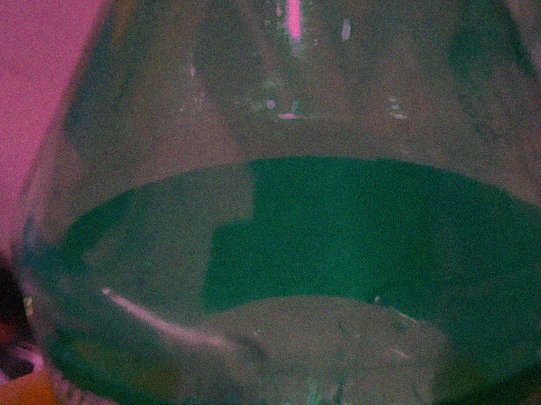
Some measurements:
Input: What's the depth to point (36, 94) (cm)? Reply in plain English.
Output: The depth is 41.0 centimeters.
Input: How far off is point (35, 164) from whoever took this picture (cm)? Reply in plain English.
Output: Somewhere near 40.6 centimeters.
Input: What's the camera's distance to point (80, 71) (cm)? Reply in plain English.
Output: Roughly 38.4 centimeters from the viewpoint.
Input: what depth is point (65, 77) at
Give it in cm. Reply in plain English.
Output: It's 39.6 centimeters away.
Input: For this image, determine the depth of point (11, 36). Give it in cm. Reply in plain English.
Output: Estimated at 42.7 centimeters.
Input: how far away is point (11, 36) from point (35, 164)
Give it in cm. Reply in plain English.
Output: Approximately 12.2 centimeters.
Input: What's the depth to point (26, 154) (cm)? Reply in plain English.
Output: Somewhere near 41.1 centimeters.
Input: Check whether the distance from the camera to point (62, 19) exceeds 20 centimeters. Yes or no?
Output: yes
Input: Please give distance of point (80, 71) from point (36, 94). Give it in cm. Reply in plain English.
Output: It's about 5.5 centimeters.
